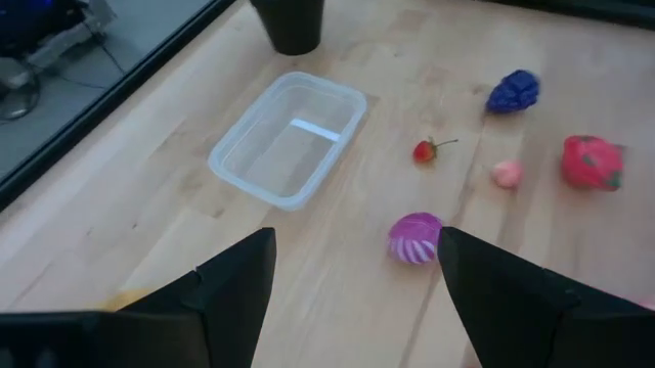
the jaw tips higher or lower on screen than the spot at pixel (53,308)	higher
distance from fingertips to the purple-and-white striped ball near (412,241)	20.2 cm
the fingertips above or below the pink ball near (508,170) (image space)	below
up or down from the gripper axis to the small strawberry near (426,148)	down
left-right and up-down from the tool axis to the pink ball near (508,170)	right: 18.1 cm, then down: 4.9 cm
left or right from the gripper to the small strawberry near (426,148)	right
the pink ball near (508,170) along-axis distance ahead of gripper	24.5 cm
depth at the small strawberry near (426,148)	38.6 cm
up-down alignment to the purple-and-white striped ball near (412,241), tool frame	down: 9.3 cm
